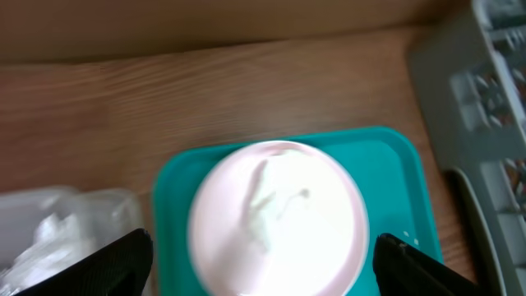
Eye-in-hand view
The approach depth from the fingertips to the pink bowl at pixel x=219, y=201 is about 6.5in.
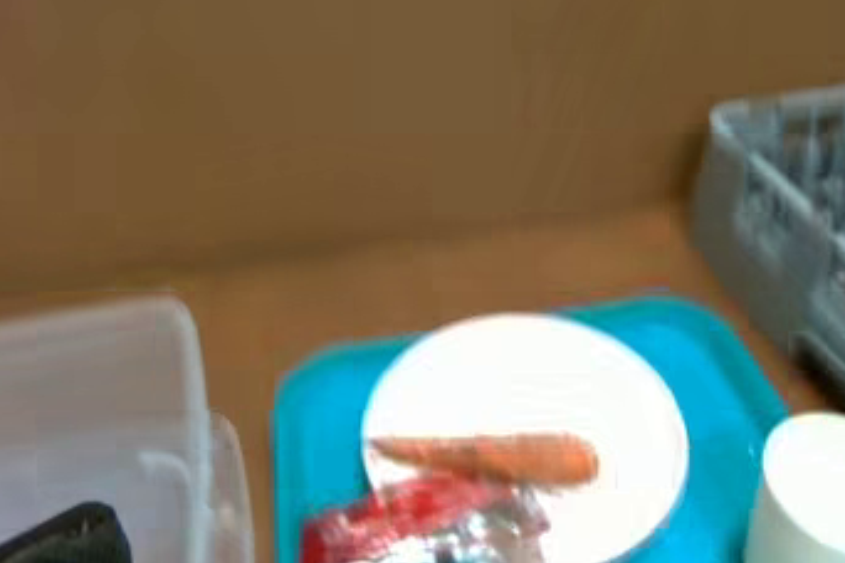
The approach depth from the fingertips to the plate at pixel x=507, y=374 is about 14.2in.
